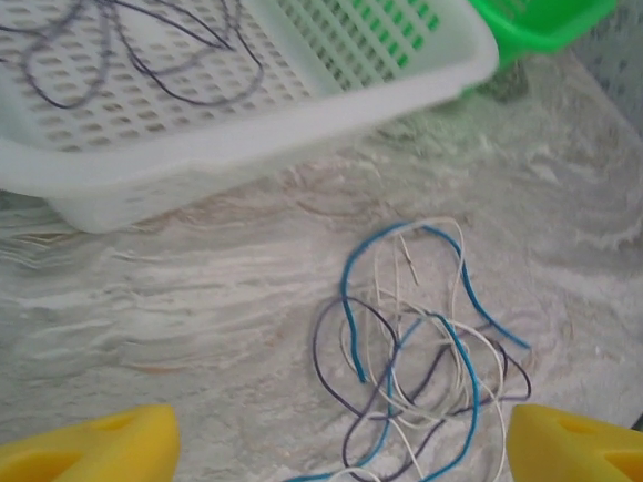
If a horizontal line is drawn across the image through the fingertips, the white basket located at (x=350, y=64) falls above it.
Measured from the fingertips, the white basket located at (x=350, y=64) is 27.0 centimetres away.
